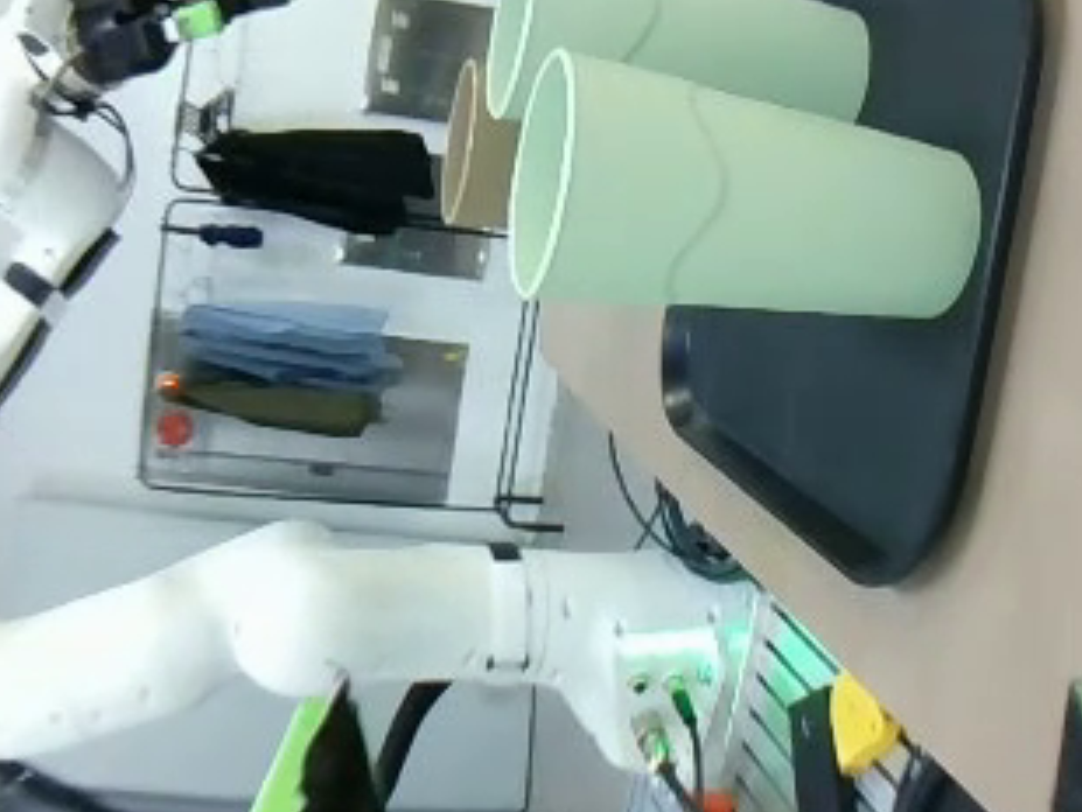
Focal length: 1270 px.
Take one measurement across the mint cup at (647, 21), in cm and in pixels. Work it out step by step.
Physical size ≈ 16.5 cm
Edges: (495, 20), (863, 24)
Size in pixels = √((863 - 495)² + (24 - 20)²) = 368 px
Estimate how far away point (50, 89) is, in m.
0.906
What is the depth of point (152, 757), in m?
4.351
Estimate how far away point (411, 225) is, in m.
4.060
